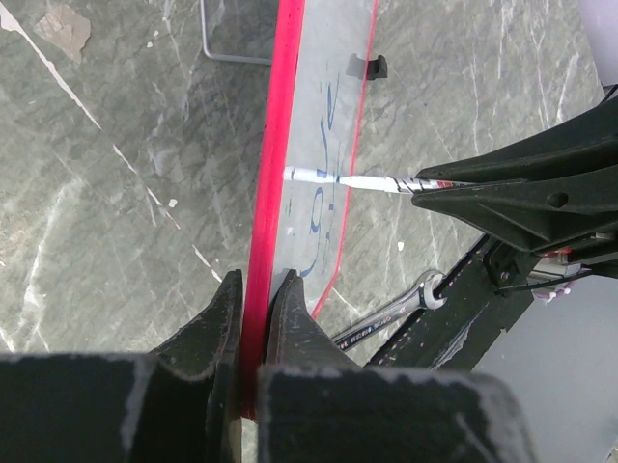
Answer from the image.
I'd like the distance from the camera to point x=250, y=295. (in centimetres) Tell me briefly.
Roughly 10.7 cm.
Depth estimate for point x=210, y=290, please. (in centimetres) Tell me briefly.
Close to 34.8 cm.
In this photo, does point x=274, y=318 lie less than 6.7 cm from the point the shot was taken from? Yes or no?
no
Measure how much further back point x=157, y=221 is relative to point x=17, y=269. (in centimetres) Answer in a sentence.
Depth difference is 4.7 cm.
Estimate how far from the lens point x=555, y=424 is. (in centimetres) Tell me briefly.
Roughly 63.3 cm from the viewpoint.
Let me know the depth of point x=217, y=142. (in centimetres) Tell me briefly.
34.1 cm.
